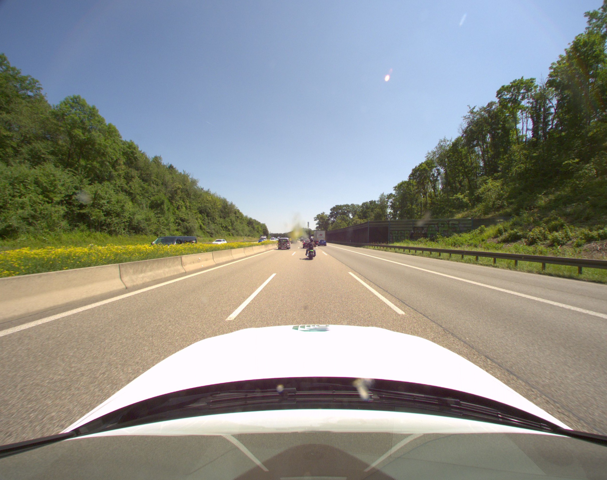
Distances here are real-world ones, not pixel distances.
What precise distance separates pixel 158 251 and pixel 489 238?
32.1 metres

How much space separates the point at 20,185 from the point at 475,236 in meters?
55.0

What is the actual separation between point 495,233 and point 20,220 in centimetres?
5284

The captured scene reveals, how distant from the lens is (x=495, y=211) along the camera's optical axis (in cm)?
3275

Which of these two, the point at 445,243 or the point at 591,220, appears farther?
the point at 445,243

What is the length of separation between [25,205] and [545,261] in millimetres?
45202

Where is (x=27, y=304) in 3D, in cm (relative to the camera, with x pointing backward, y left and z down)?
(-479, 590, 136)

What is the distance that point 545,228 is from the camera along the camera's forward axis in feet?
69.8

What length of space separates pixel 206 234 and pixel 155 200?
902 inches

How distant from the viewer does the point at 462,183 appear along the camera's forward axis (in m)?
74.8

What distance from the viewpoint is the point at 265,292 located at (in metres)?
6.64

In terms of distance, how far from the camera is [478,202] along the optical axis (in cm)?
4360

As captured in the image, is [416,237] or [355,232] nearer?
[416,237]

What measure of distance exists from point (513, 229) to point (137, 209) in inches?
2279

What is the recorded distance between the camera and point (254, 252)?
82.0 ft

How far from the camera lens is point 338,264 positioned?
45.1 feet

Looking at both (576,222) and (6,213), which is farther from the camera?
(6,213)

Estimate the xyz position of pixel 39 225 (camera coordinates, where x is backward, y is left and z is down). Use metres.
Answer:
(-25.87, 30.57, -1.46)

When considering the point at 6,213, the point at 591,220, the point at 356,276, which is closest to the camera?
the point at 356,276

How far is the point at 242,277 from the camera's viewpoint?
30.3 ft

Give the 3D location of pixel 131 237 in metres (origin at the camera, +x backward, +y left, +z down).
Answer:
(-38.63, 29.93, -0.15)

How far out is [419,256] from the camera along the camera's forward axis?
62.0 ft

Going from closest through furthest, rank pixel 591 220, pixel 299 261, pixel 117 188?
pixel 299 261 → pixel 591 220 → pixel 117 188
